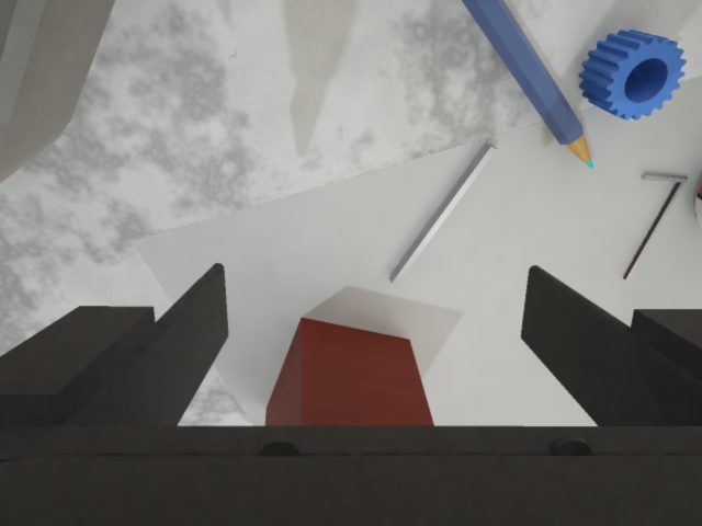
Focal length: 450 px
The actual distance between the pencil located at (530, 73) and the hex key located at (659, 217) is close to eleven centimetres.
From the look of it, the block located at (348, 380) is twenty centimetres from the camera.
The block located at (348, 380) lies at a distance from the surface at (488, 287) of about nine centimetres.
From the lens, the gear located at (641, 81) is about seventeen centimetres away.
For the hex key located at (659, 217) versus the pencil located at (530, 73), closer to the camera is the pencil.
Of the two, the surface at (417, 307) and the surface at (443, 164), the one nearest the camera is the surface at (443, 164).
The surface at (446, 322) and the gear located at (641, 81) are fourteen centimetres apart.
